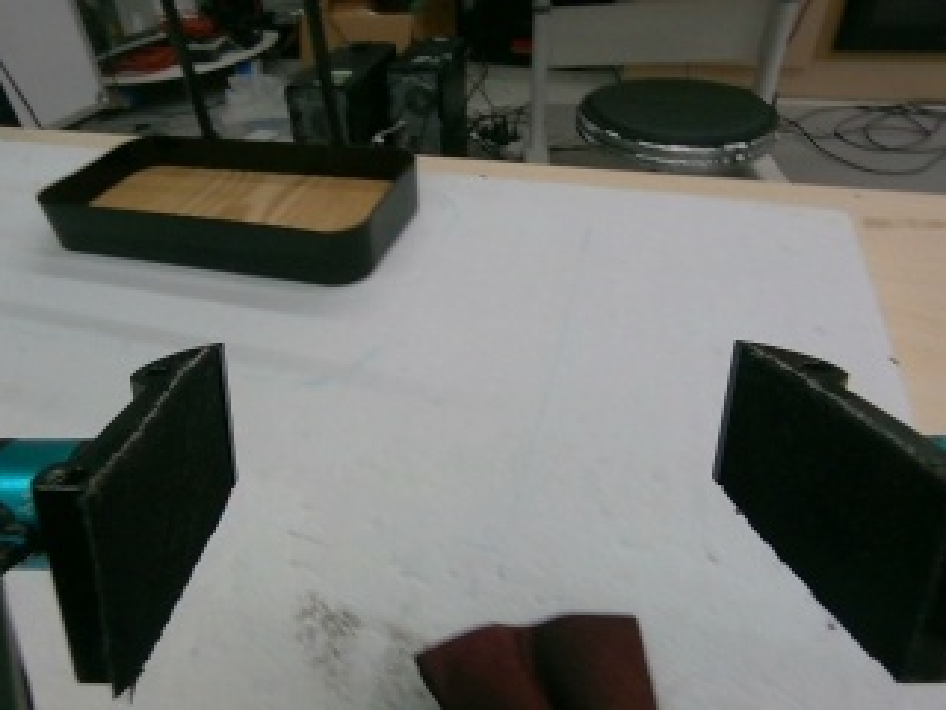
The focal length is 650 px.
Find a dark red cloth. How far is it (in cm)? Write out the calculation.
Location: (566, 664)
Edge pixels: (418, 662), (645, 662)
Apparent size = 645 − 418 = 227 px
Real size ≈ 5.5 cm
Distance = focal length × real size ÷ apparent size = 650 × 5.5 ÷ 227 = 15.7 cm
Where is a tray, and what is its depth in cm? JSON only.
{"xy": [161, 220], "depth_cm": 32.0}
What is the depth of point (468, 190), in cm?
37.9
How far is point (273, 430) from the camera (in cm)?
23.9
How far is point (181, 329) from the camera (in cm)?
29.2
